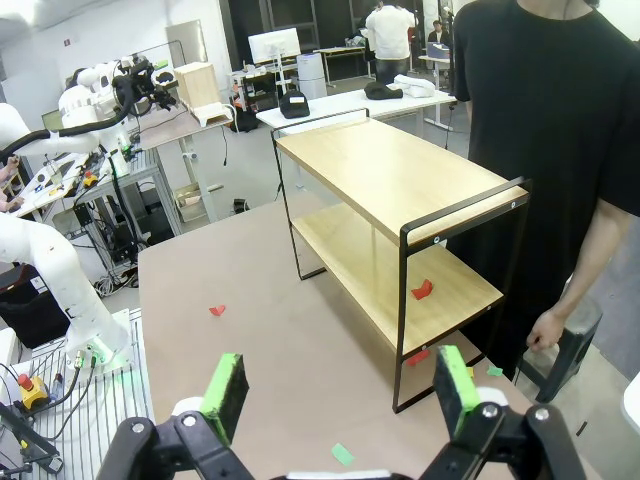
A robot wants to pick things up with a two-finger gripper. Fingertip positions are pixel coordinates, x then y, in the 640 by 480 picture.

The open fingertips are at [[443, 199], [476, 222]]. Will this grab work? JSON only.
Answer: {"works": true}

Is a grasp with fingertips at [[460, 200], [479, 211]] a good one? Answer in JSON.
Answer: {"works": true}

